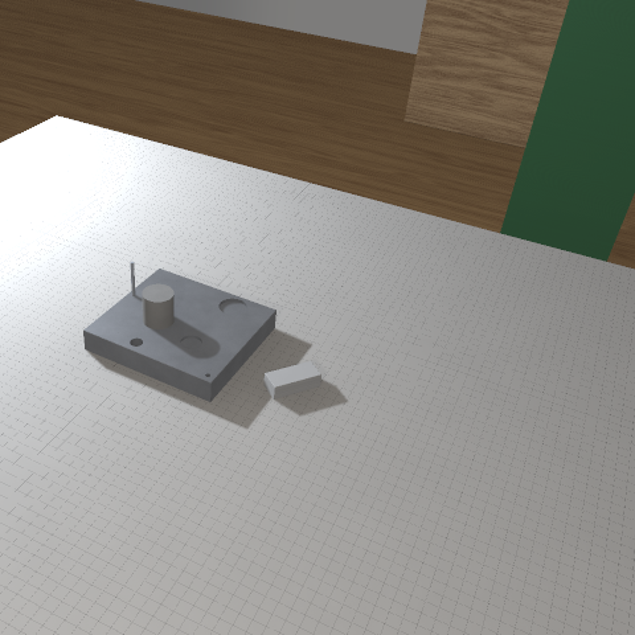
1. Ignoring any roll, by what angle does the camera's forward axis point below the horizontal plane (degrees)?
36
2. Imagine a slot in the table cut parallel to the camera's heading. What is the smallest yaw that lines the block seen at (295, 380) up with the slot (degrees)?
56
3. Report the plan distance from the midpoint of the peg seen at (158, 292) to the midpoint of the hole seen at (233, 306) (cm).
9.2
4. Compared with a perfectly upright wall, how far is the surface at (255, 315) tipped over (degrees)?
90
